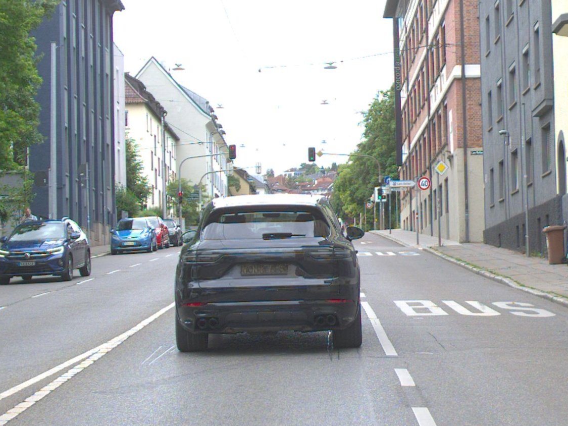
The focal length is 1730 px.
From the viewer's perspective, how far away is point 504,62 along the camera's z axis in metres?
60.1

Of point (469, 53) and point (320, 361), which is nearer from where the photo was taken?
point (320, 361)

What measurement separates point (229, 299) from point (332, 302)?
1.05 m

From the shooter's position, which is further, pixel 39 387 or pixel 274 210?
pixel 274 210

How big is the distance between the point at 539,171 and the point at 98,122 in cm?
3654

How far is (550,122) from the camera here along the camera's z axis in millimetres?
47958

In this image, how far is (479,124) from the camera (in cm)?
7377

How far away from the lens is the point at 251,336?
17.4m

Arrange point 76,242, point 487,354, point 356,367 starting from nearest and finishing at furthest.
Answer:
point 356,367
point 487,354
point 76,242

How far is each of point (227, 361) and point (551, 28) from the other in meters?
30.1

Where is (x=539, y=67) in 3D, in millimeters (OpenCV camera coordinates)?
(7460, -4207, 50222)

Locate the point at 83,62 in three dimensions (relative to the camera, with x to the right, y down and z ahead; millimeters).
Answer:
(-8907, -6620, 77151)

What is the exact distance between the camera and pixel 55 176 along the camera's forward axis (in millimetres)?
60136

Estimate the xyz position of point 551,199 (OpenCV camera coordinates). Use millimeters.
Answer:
(7449, -380, 48035)

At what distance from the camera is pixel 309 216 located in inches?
694

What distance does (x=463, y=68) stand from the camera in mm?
77458

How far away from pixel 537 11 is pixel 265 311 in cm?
3467

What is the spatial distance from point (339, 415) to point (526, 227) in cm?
4136

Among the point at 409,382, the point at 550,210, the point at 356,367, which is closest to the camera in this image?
the point at 409,382

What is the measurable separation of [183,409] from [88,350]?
6.16 metres

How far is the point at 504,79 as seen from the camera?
60.4m

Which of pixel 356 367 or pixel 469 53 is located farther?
pixel 469 53

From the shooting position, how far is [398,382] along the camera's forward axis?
15.4m
